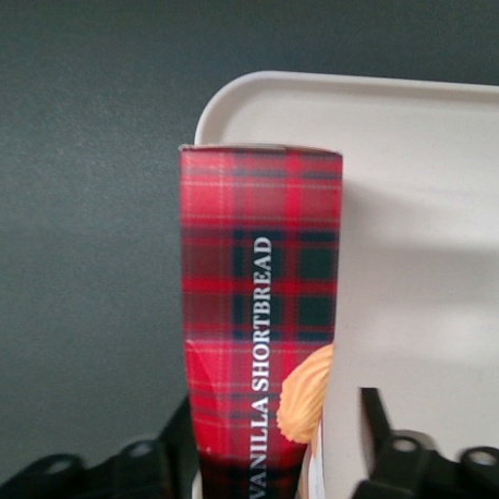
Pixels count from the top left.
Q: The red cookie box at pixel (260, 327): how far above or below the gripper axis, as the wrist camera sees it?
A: up: 4.7 cm
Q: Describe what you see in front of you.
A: A red tartan box labelled "Vanilla Shortbread", with a picture of a biscuit on it, lies near the middle of the view. It overlaps the left edge of a pale tray set on a dark grey surface. My two black gripper fingers show at the bottom, one on each side of the box.
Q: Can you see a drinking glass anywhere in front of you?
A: No, there is no drinking glass in view.
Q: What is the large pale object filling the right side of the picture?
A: It is an off-white tray with a rounded corner and a raised rim.
